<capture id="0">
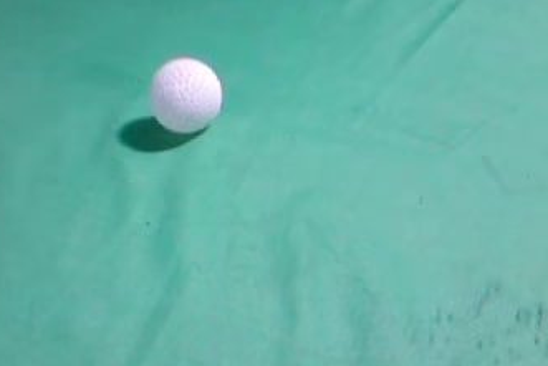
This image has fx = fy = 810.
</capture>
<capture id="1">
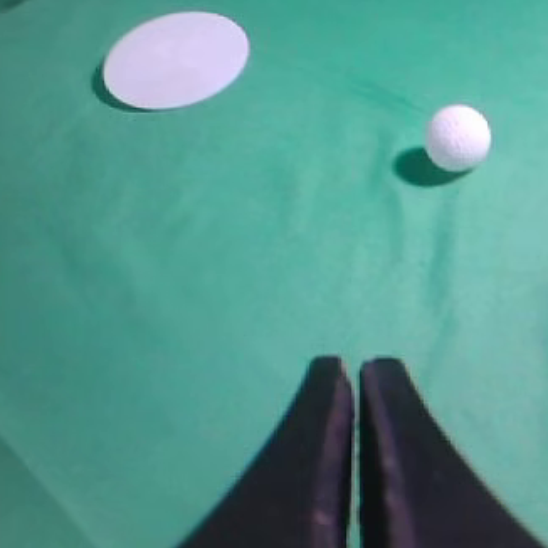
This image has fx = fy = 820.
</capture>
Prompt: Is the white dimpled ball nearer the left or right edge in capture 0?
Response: left

